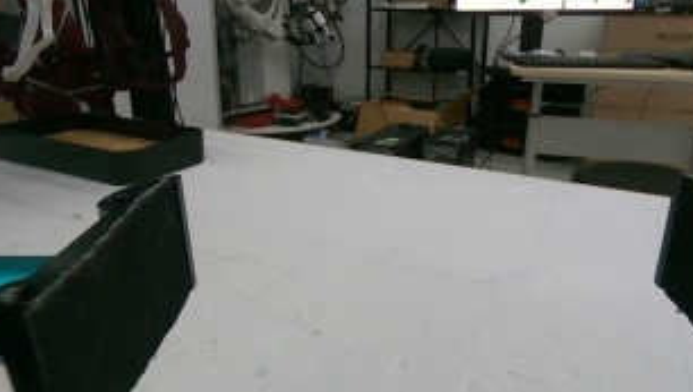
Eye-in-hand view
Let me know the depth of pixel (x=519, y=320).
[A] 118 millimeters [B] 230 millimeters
B
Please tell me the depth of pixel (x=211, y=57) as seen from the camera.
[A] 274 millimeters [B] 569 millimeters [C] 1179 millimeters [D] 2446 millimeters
D
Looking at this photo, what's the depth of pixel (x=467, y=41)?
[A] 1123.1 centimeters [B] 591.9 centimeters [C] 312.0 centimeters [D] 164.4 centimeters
C
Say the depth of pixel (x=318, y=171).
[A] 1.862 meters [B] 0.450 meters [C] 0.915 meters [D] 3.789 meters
B
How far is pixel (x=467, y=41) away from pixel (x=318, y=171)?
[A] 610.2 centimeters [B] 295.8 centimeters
B
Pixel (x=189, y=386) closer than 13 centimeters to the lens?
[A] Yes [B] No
B
